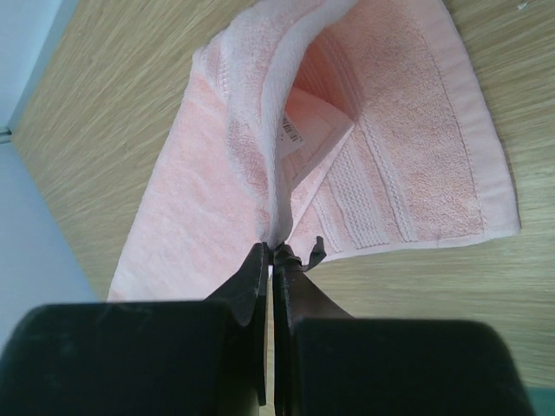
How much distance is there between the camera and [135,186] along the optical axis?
471 millimetres

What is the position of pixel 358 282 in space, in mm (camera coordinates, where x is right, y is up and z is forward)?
(68, -64, 290)

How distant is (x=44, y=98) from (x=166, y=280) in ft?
1.170

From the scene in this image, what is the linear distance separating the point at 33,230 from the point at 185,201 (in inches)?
25.15

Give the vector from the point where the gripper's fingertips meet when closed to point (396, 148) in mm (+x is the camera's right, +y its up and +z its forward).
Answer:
(81, 57, 74)

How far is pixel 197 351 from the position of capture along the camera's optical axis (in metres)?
0.032

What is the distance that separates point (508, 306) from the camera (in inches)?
8.64

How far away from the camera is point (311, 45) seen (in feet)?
0.761

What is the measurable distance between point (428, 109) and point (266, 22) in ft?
0.357

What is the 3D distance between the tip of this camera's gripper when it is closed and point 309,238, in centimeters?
15.5

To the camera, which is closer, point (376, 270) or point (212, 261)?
point (376, 270)

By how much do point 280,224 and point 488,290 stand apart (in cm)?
16.9

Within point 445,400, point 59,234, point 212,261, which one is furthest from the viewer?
point 59,234

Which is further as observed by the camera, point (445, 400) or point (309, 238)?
point (309, 238)

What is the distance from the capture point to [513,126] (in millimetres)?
181

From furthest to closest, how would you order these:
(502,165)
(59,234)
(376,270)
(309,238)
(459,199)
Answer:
(59,234)
(309,238)
(376,270)
(459,199)
(502,165)

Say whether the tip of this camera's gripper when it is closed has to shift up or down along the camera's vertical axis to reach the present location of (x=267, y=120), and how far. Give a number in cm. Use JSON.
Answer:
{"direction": "up", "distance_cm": 5.7}

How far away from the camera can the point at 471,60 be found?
18.1 cm

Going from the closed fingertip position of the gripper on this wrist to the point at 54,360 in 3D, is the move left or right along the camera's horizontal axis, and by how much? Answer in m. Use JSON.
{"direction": "left", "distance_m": 0.018}

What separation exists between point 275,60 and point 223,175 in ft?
0.621

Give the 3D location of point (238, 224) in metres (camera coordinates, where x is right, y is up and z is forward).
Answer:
(-0.042, -0.017, 0.348)

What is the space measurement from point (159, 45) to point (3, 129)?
63.1 centimetres

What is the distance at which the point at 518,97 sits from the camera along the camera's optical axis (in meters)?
0.175

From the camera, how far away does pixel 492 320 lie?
0.230 meters

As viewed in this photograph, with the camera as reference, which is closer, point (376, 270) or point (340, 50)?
point (340, 50)

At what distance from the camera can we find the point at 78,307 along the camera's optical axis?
0.035 m

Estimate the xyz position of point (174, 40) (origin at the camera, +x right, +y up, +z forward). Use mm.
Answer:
(-96, 155, 312)
